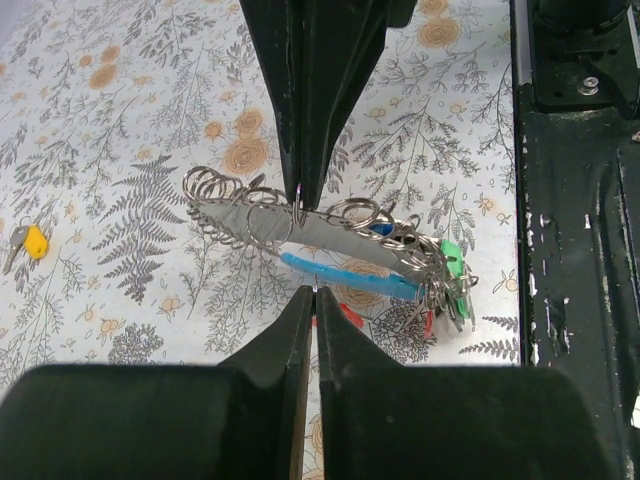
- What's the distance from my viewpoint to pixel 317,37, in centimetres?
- It's 11.1 centimetres away.
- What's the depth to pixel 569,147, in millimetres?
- 288 millimetres.
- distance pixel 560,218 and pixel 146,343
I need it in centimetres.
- I'd say 32.8 centimetres.
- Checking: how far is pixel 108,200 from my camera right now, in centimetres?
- 39.1 centimetres or so.
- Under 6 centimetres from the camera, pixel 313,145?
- No.
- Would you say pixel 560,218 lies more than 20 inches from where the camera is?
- No.
